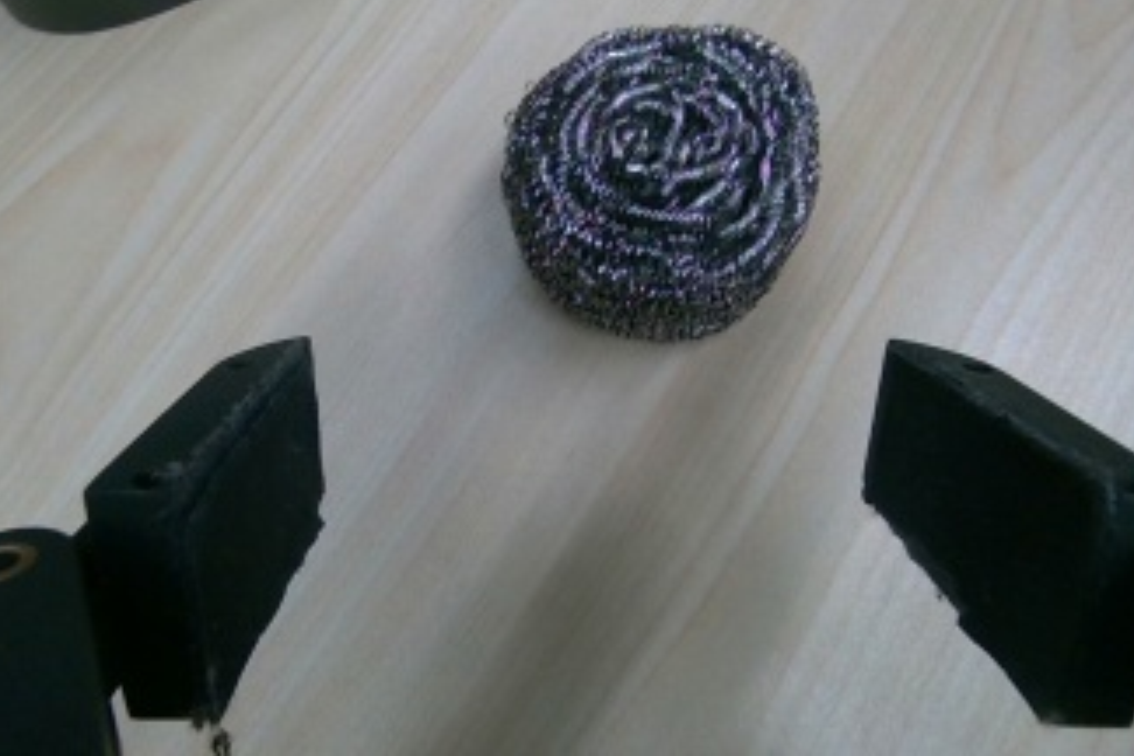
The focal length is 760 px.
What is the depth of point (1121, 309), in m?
0.155
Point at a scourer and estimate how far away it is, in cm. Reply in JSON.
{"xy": [663, 180], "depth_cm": 12.7}
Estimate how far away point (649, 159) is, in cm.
12.9
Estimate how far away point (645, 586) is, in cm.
14.8
